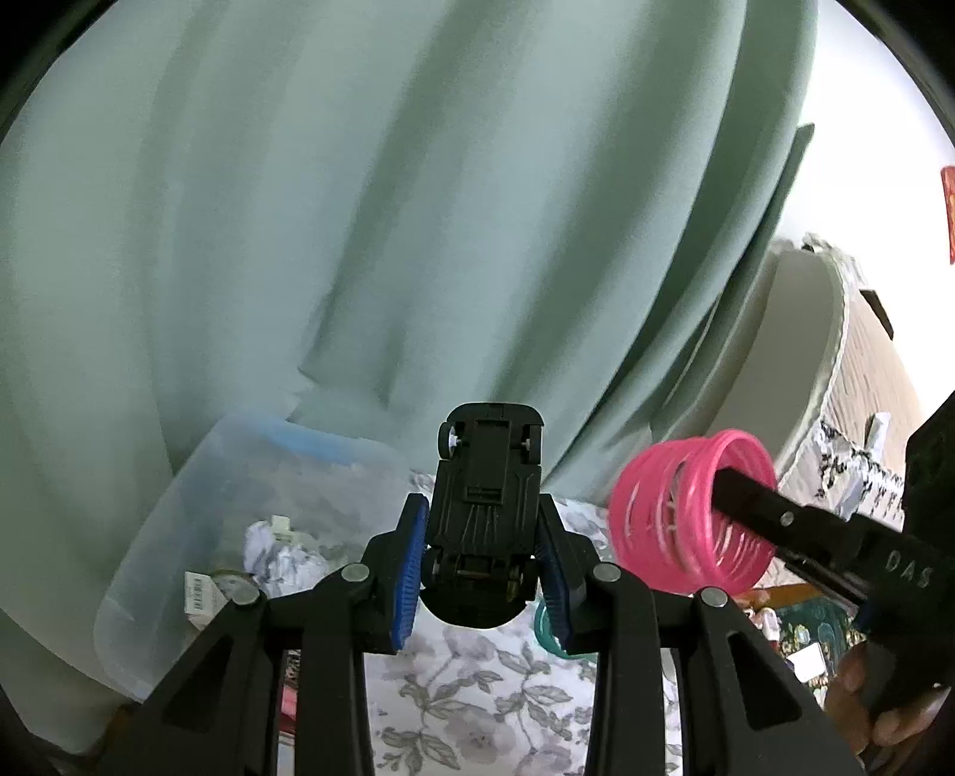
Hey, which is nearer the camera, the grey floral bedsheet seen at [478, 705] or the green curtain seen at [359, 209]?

The grey floral bedsheet.

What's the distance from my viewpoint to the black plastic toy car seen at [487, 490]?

11.0 centimeters.

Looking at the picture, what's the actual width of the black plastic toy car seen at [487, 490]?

3.3 centimeters.

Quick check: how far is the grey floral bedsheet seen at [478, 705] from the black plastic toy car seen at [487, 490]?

33.7 centimeters.

